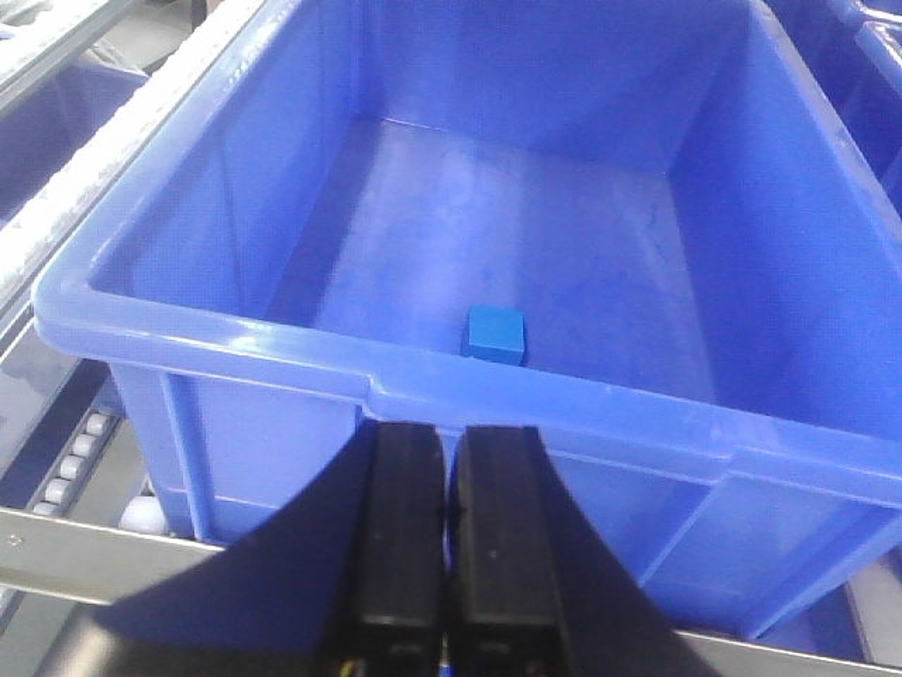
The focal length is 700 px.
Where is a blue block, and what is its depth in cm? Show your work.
Pixel: (493, 337)
Opposite edges: (467, 328), (524, 339)
Span in pixels = √((524 - 467)² + (339 - 328)²) = 58 px
Physical span ≈ 3.5 cm
Depth = focal length × physical span / span in pixels = 700 × 3.5 / 58 = 42.2 cm
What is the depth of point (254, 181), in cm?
39.8
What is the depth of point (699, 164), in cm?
59.3
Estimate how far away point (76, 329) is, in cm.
22.8
